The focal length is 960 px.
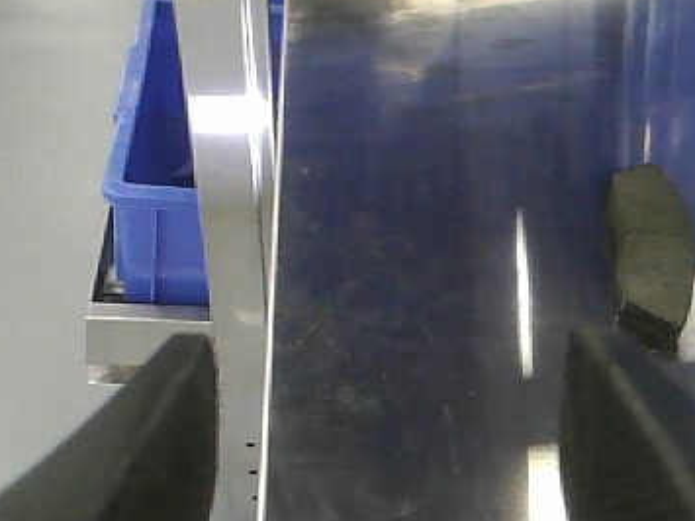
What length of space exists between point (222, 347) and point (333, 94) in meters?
0.456

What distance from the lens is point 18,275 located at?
149.9cm

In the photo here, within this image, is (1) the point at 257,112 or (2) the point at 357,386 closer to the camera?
(2) the point at 357,386

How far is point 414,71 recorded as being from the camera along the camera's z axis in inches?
21.19

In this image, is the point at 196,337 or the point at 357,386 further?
the point at 357,386

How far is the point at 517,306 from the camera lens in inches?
16.24

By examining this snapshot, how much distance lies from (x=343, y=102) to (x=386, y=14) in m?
0.093

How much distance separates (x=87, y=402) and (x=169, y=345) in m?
1.293

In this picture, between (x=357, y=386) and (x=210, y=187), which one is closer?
(x=357, y=386)

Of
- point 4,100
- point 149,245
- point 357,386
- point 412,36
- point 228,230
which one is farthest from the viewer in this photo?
point 4,100

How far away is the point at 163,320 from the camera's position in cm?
98.6

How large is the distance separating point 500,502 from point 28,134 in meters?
1.524

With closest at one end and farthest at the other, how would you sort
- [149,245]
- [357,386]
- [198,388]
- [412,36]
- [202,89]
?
[198,388]
[357,386]
[412,36]
[202,89]
[149,245]

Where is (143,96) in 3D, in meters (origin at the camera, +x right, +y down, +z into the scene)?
(-0.216, -0.174, 1.026)

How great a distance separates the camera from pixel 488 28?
0.569 m

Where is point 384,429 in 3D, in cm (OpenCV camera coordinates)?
(1.4, 6.3, 37.2)

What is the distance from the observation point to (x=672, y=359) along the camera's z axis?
393 mm

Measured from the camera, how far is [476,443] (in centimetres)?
36.7

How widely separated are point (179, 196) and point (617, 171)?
0.515 m

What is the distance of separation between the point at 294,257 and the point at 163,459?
0.341 metres

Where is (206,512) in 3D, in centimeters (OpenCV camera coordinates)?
(-1.6, 2.9, 11.9)

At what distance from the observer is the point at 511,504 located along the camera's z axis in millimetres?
349

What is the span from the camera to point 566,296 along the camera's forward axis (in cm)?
41.7
